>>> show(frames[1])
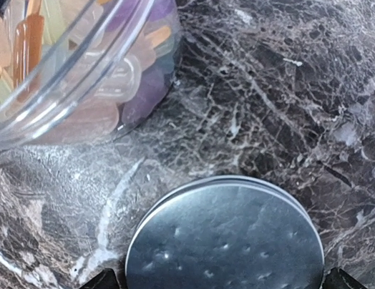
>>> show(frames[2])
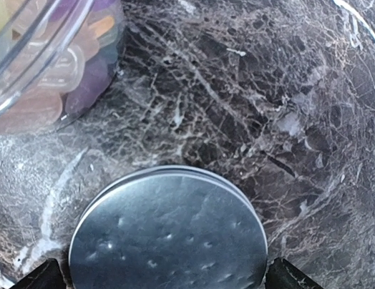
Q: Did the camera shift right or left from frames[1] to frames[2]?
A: Right
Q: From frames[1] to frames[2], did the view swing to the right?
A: Yes
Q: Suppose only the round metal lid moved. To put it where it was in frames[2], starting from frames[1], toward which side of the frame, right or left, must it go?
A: Left
